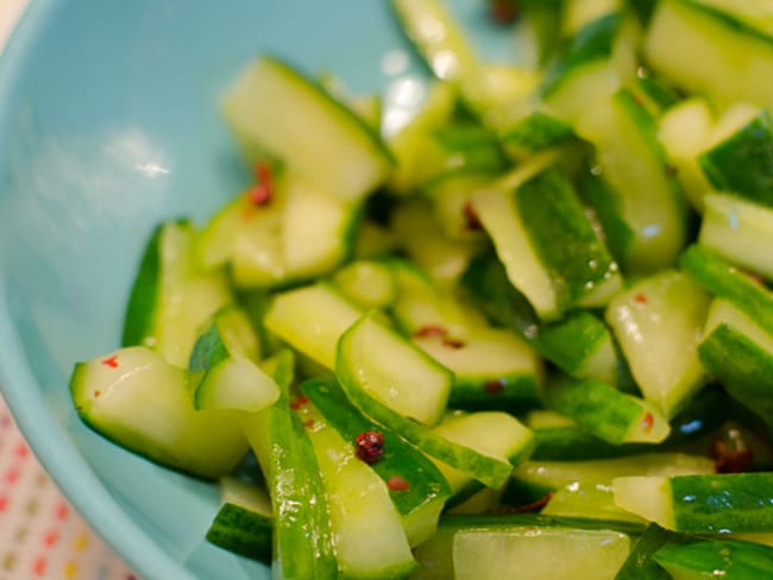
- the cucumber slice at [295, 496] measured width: 1 centimetre
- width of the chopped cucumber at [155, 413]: 2 centimetres
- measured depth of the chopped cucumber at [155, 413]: 29 centimetres
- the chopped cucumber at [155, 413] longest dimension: 4 centimetres
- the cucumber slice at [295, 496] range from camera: 27 centimetres
